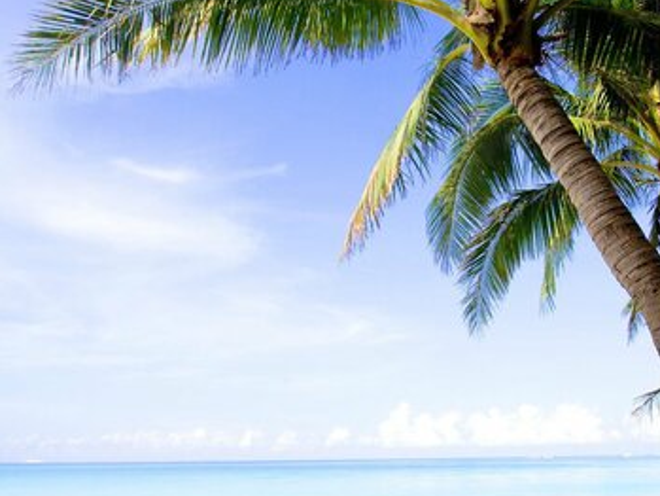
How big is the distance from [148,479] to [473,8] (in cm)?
5437

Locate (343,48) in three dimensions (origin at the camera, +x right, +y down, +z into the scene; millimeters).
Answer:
(114, -1682, 6357)

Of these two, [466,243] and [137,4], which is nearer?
[137,4]

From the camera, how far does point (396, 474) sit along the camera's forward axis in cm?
6091

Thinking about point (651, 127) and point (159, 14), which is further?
point (651, 127)

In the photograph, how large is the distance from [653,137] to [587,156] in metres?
3.57

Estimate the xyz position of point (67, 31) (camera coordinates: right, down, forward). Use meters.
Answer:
(-1.83, -1.52, 5.50)

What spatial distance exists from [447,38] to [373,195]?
2.39 metres

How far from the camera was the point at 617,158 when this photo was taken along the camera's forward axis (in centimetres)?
877

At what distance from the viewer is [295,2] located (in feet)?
19.1

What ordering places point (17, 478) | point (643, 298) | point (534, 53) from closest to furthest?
point (643, 298)
point (534, 53)
point (17, 478)

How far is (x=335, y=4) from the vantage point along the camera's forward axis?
593 centimetres

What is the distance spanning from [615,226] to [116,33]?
3.71 metres

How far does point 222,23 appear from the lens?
575 centimetres

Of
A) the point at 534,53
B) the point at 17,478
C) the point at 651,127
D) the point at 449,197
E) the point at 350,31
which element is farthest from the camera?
the point at 17,478

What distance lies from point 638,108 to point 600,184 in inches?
142

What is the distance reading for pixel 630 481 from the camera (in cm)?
4027

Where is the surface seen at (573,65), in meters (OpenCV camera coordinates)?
(2.21, -1.65, 6.64)

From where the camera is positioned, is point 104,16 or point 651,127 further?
point 651,127

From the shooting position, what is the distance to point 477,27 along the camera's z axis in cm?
505

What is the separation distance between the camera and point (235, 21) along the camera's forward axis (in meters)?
5.79

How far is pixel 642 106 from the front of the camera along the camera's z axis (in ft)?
24.1

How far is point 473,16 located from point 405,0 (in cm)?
77
